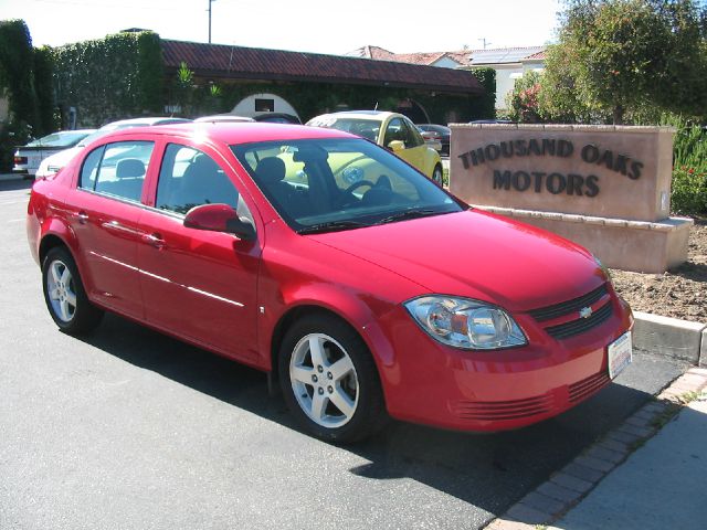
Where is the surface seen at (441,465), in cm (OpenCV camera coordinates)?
(44, 101, 390)

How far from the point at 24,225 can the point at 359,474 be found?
992 centimetres

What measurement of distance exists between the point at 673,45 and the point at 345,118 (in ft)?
23.2

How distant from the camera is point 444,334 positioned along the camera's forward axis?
3.62m

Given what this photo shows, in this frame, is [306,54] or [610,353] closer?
[610,353]

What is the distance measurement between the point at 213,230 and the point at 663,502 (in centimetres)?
264

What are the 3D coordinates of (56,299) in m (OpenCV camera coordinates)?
(-2.33, 0.27, 6.10)

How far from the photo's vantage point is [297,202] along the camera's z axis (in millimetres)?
4535

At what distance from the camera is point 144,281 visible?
5043 millimetres

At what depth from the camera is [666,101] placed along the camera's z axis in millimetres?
15969

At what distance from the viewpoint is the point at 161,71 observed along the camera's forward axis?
28766 mm

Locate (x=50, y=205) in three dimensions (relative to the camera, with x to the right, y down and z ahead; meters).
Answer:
(-2.34, -0.46, 6.00)

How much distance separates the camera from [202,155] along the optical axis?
15.9ft

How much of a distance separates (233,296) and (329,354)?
735 millimetres

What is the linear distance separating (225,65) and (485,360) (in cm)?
2876

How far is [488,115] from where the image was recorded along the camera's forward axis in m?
43.1

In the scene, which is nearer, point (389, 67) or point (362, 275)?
point (362, 275)

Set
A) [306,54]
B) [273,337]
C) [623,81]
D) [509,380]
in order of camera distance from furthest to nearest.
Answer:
1. [306,54]
2. [623,81]
3. [273,337]
4. [509,380]

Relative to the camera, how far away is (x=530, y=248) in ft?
14.1

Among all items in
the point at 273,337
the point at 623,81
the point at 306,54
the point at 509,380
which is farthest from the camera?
the point at 306,54

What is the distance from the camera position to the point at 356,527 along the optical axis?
3330 millimetres

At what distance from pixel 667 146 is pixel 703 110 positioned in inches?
399

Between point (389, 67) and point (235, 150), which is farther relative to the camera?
point (389, 67)
